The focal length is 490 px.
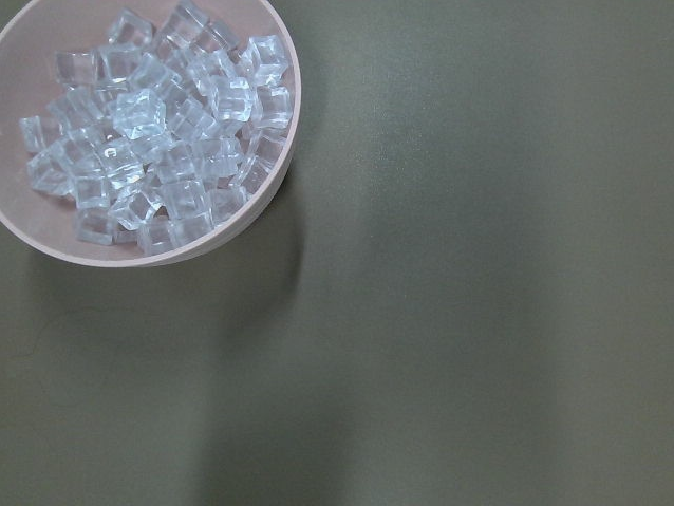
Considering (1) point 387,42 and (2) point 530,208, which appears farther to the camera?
(1) point 387,42

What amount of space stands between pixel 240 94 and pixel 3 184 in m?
0.154

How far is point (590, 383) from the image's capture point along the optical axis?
0.329 meters

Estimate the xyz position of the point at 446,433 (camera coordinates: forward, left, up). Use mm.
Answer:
(327, -73, -121)

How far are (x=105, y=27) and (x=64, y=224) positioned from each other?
0.460 ft

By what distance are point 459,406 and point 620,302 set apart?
13.4cm

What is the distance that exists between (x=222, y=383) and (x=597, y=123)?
1.103ft

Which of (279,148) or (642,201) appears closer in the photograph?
(279,148)

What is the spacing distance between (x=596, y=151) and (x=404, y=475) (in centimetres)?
27.1

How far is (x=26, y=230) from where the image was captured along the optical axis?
11.02 inches

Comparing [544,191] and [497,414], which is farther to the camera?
[544,191]

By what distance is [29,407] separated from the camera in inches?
13.65

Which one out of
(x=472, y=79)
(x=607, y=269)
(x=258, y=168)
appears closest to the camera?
(x=258, y=168)

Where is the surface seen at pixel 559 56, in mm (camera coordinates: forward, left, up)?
(380, -174, 154)

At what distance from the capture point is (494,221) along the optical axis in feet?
1.168

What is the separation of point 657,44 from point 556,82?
0.087 meters

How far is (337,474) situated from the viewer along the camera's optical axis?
0.326 meters

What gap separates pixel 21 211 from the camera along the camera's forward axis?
295mm

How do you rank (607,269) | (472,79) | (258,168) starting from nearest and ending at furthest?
(258,168)
(607,269)
(472,79)

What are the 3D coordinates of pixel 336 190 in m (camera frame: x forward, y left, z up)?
(0.368, 0.000, 0.047)

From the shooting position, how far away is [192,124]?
0.319 meters

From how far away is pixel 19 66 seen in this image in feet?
1.026

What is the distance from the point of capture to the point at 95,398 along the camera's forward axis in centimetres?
34.5
